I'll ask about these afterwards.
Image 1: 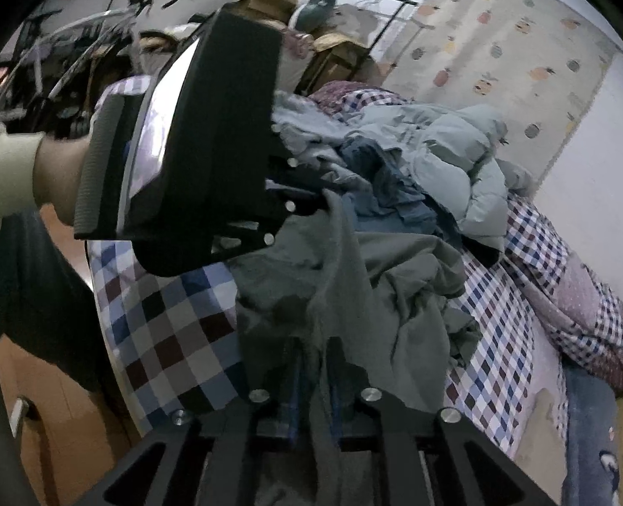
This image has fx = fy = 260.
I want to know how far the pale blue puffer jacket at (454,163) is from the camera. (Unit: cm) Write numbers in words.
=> Fifty-seven centimetres
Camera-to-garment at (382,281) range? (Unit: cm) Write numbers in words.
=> Twenty-four centimetres
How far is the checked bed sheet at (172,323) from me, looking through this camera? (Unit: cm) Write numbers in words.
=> Nineteen centimetres
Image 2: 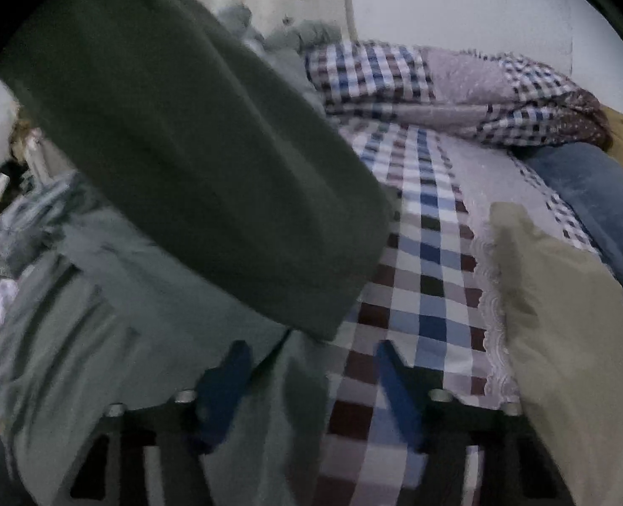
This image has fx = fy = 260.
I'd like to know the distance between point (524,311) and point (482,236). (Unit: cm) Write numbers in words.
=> Twelve centimetres
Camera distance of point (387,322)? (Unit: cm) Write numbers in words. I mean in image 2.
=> Nineteen centimetres
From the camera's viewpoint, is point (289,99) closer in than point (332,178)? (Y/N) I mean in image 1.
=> N
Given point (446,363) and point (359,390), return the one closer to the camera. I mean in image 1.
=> Point (359,390)
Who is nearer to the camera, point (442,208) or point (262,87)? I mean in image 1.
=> Point (262,87)
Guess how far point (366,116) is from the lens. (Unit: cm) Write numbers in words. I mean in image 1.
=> Eighty-four centimetres
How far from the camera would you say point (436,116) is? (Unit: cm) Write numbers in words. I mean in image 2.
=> Fifty-four centimetres
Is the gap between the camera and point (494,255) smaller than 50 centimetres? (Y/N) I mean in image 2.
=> Y
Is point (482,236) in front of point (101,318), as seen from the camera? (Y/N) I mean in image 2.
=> N
